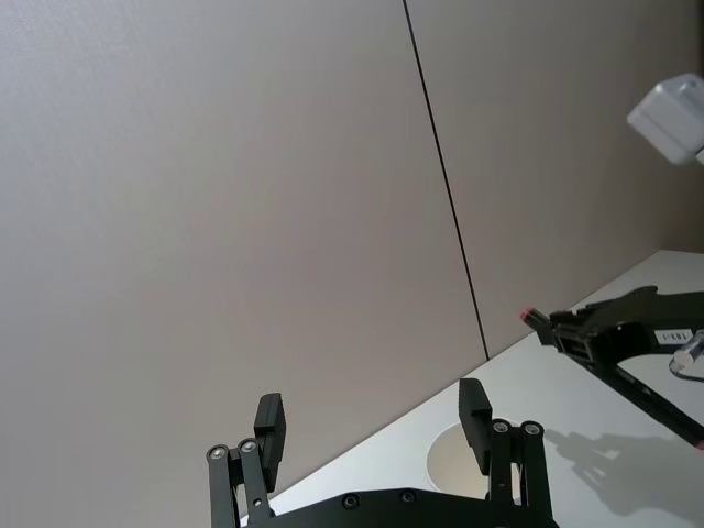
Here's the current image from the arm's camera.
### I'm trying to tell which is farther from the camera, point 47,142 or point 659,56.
Point 659,56

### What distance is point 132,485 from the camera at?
~42.6 cm

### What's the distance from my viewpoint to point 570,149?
~64.1 cm

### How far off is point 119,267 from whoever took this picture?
~39.5 cm

